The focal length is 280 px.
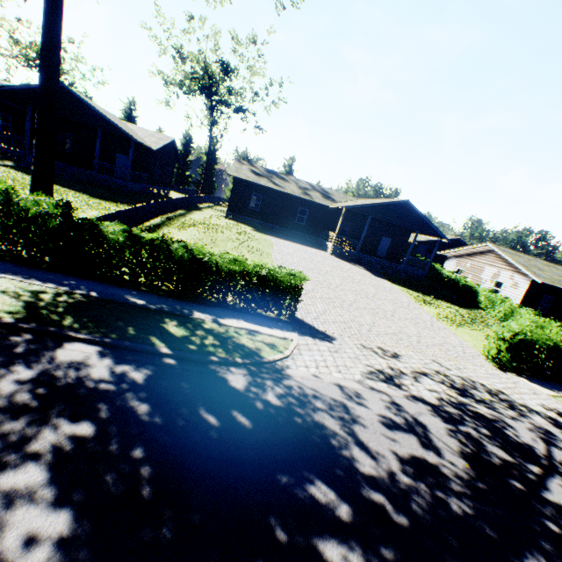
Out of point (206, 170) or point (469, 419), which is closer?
point (469, 419)

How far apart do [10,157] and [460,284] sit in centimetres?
4242

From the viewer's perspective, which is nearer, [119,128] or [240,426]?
[240,426]

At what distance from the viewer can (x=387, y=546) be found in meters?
3.82

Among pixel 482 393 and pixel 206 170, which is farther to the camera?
pixel 206 170

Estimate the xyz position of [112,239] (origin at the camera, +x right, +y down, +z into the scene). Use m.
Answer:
(-5.40, -1.34, 9.02)

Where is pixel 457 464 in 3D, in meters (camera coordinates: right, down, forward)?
(3.62, 3.78, 5.78)

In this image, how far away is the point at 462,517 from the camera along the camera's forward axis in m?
4.61

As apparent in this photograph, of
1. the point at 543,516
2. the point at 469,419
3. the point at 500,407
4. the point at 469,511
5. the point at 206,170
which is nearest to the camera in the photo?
the point at 469,511

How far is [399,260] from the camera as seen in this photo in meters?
32.3

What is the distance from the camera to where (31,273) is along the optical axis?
26.8 feet

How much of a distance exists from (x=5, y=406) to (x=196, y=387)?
9.37 ft

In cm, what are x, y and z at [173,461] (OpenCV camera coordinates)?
(-157, 264, 411)

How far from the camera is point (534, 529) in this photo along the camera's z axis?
4812 millimetres

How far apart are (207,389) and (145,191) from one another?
28.2 m

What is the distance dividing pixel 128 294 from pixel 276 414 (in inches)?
236

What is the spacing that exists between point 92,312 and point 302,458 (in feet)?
20.0

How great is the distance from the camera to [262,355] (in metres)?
7.56

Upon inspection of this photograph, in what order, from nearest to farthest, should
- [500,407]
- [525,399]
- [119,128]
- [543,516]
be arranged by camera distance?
[543,516] → [500,407] → [525,399] → [119,128]

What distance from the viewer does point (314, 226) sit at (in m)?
29.9

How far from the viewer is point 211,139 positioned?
143ft

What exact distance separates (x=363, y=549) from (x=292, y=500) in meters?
1.04

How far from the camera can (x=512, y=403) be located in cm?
943
